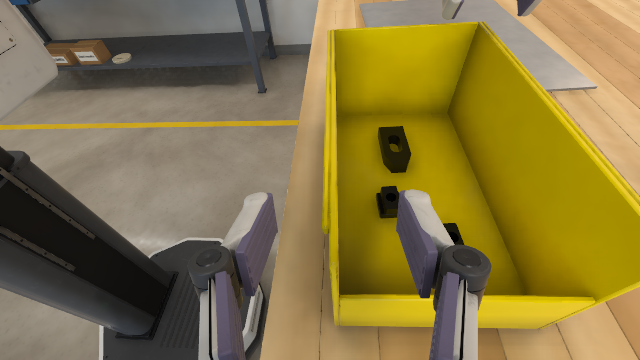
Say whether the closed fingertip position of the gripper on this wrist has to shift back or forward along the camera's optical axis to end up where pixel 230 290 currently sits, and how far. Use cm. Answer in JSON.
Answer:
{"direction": "back", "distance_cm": 4.5}

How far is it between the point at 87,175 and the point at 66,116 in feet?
2.913

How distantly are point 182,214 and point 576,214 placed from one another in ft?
5.645

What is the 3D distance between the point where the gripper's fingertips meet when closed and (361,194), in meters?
0.171

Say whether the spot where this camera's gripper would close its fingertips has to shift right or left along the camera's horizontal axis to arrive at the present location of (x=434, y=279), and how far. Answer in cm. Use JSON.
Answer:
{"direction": "right", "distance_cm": 3.8}

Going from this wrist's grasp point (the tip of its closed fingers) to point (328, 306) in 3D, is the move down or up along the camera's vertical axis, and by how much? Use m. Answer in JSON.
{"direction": "down", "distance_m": 0.085}

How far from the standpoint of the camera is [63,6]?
255.7cm

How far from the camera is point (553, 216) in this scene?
19.6 centimetres

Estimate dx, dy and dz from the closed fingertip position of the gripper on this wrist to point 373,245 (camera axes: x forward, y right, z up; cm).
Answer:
(12.8, 4.3, -4.0)

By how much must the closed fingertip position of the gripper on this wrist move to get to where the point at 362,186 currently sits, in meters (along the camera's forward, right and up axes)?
(0.174, 0.040, 0.014)

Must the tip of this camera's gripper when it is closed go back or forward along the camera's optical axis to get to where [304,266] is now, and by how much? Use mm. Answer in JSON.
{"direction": "forward", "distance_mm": 124}

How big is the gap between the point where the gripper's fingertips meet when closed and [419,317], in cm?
11.9

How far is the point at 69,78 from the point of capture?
2752 millimetres

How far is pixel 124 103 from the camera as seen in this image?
94.31 inches

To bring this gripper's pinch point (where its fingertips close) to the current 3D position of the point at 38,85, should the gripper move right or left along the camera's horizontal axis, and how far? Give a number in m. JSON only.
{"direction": "left", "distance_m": 0.434}

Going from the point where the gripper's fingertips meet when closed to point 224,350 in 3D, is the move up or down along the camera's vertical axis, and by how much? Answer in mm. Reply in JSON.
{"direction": "down", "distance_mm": 22}

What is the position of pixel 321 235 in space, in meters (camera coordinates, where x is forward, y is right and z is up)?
(0.278, 0.002, -0.055)

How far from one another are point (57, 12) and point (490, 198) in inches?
151.20

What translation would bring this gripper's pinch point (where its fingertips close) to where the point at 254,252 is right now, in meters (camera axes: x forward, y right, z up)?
(-0.021, -0.034, -0.008)

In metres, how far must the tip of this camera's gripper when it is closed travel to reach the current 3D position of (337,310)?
0.089
